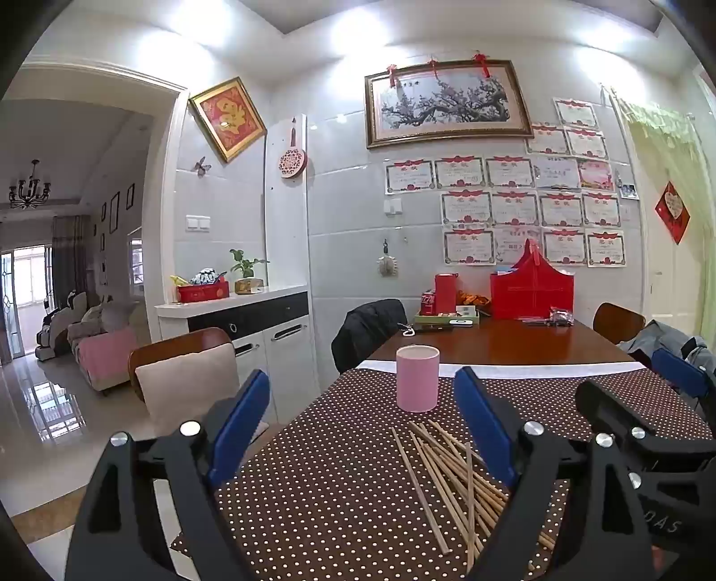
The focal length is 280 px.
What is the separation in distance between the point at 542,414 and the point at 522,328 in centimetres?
66.9

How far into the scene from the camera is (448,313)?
1.276 meters

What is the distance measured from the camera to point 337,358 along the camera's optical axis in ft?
3.260

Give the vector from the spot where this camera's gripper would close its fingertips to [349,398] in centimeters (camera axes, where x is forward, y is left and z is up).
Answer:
(42.6, 2.3, -17.4)

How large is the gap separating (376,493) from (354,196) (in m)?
1.546

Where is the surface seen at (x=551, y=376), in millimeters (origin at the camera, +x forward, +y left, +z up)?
(527, -458, -184)

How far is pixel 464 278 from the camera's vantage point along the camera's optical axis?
1.392 m

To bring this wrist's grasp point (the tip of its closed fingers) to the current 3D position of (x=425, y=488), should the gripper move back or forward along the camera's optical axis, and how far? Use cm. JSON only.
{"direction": "forward", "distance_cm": 15.4}

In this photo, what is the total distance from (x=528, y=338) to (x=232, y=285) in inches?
59.30

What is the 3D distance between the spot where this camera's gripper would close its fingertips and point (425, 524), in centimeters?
24.7

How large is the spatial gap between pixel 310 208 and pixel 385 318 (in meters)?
0.952

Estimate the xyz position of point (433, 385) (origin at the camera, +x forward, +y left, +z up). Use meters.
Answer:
(0.486, -0.136, -0.160)

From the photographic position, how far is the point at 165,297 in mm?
1114

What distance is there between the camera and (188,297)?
1.088 metres

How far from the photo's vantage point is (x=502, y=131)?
45.84 inches

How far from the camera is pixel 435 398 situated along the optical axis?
49.6 cm

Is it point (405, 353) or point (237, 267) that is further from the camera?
point (237, 267)

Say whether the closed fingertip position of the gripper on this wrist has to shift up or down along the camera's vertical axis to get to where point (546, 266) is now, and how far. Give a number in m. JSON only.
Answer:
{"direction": "up", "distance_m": 0.183}

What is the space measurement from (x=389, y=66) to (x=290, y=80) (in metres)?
0.837

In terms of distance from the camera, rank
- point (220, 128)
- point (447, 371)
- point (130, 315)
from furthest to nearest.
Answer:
point (130, 315) → point (220, 128) → point (447, 371)

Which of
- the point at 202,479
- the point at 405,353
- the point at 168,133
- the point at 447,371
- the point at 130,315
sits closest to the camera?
the point at 202,479

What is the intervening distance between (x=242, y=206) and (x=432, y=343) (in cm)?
144.2

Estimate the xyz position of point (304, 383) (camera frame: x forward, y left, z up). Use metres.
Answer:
(1.686, 0.358, -0.535)

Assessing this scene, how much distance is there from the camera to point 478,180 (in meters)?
1.285

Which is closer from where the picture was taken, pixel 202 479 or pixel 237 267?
pixel 202 479

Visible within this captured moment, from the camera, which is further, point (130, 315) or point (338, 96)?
point (130, 315)

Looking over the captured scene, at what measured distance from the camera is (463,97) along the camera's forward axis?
120.4 cm
